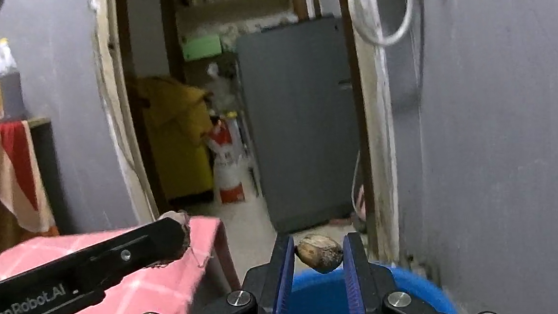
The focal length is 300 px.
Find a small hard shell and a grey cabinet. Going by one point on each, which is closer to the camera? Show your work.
Small hard shell: at (319, 252), depth ≈ 12.3 cm
Grey cabinet: at (302, 122), depth ≈ 114.7 cm
Depths: 12.3 < 114.7
Closer to the camera: small hard shell
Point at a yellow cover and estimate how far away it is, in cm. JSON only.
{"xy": [176, 132], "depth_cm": 156.5}
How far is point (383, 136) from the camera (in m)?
0.833
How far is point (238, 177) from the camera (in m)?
1.684
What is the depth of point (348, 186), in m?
1.268
